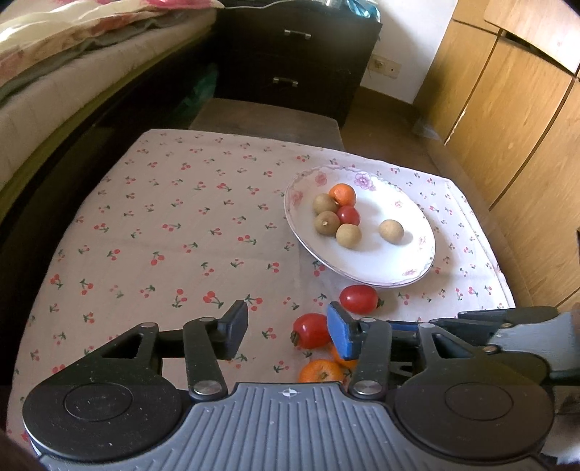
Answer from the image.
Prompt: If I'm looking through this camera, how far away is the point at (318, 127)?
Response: Approx. 49.4 centimeters.

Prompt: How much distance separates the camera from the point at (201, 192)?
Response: Approx. 31.1 centimeters.

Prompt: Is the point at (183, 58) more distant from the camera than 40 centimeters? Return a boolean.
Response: True

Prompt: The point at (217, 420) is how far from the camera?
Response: Approx. 4.9 centimeters.

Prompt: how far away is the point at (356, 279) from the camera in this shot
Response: Approx. 23.6 centimeters.

